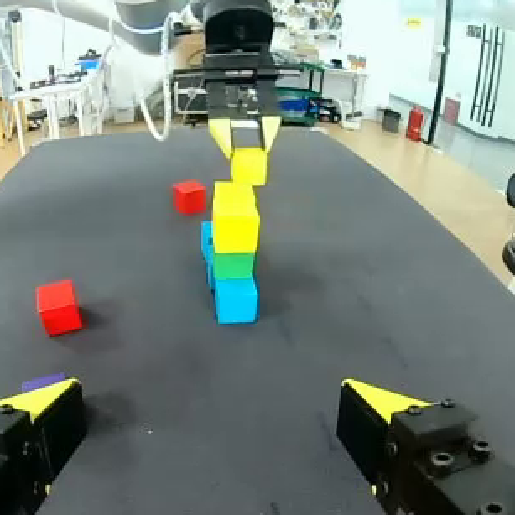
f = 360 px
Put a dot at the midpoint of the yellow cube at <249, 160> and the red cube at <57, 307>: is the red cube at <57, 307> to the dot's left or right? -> Left
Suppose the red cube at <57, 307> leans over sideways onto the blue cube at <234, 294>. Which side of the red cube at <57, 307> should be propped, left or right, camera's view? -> Right
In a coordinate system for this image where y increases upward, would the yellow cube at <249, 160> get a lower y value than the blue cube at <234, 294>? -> No
